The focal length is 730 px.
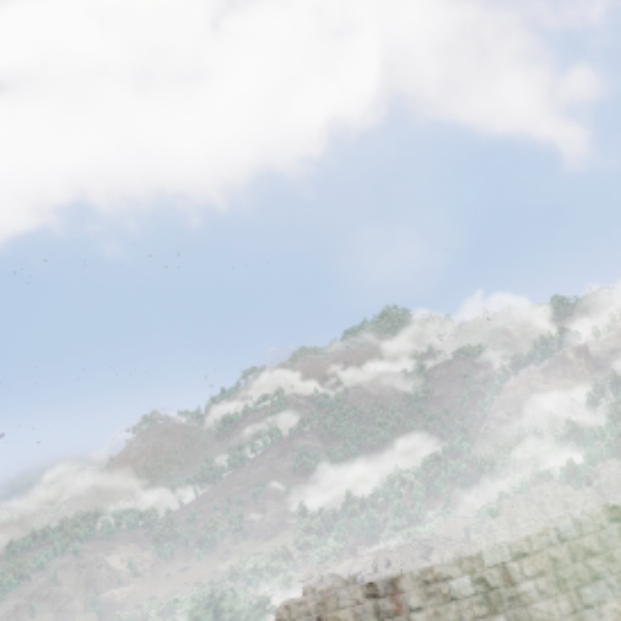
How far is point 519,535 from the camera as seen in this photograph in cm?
5931

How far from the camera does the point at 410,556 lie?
3028 inches

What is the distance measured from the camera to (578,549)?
513 inches

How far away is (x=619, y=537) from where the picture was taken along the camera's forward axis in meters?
12.8

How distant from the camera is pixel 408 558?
250 ft

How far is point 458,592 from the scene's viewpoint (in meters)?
13.6

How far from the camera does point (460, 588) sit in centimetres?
1362

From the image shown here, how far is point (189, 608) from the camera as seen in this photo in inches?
2928
